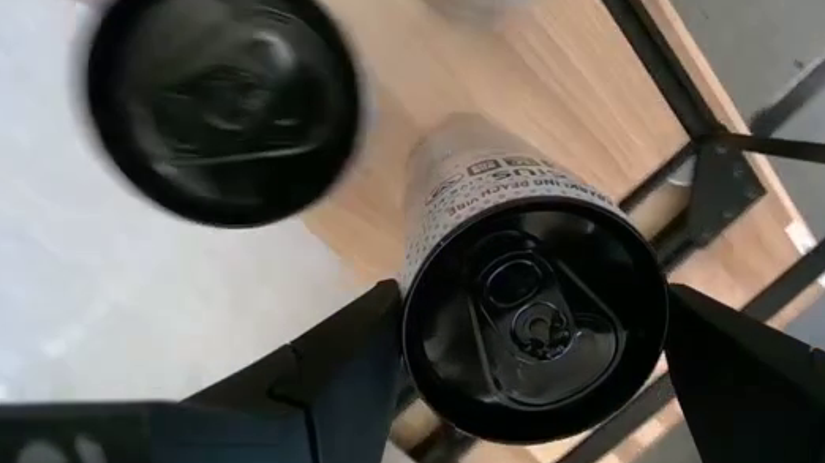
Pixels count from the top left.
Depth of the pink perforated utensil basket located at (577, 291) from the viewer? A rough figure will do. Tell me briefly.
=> The camera can't see the pink perforated utensil basket from here.
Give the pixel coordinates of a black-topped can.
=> (531, 318)
